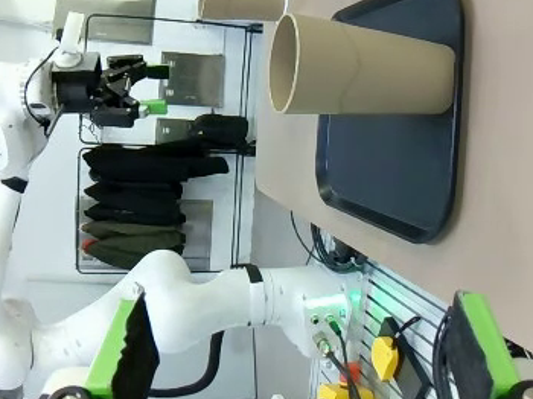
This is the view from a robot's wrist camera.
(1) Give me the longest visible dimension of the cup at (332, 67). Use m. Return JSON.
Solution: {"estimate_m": 0.168}
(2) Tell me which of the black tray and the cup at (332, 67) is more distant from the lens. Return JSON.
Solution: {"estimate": "black tray"}
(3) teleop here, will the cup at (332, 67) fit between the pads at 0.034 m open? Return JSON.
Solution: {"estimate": false}
